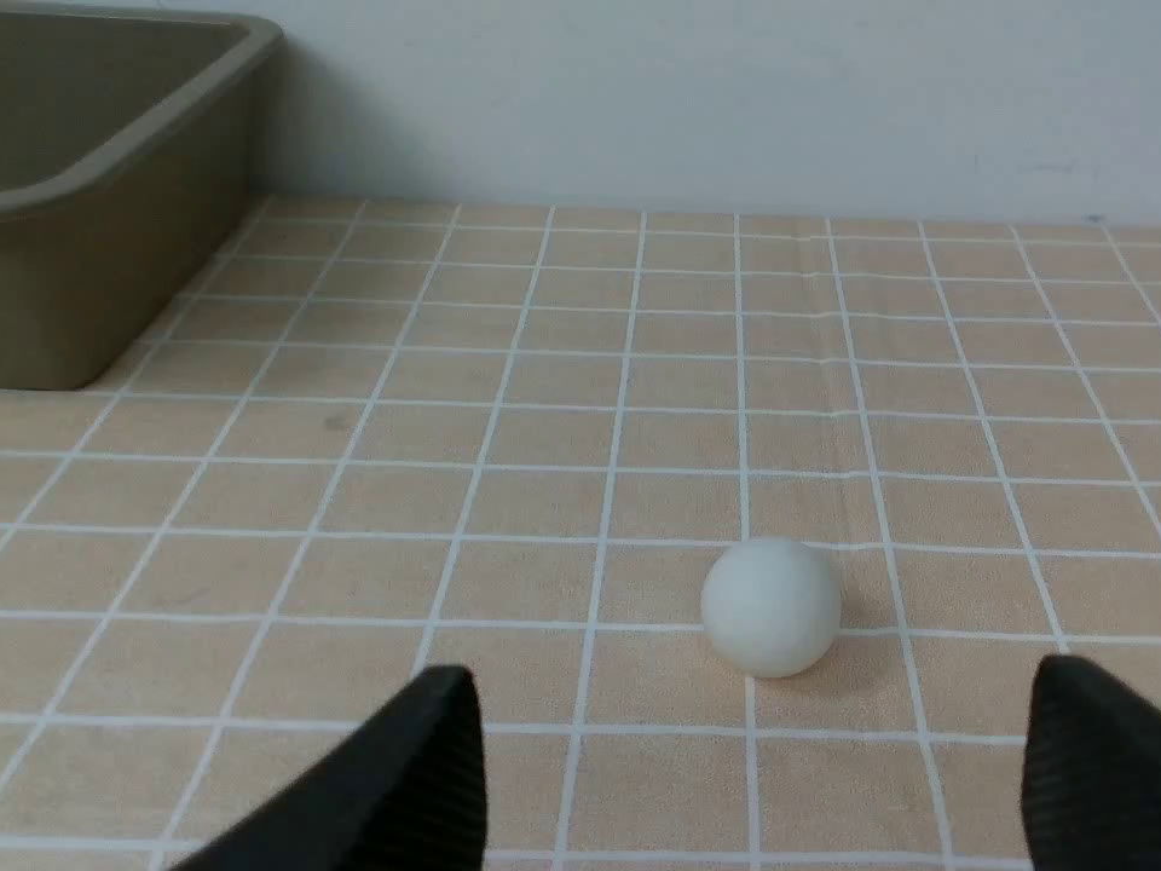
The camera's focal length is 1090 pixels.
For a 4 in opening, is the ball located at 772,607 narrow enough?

Yes.

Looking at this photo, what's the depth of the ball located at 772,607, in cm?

30 cm or so.

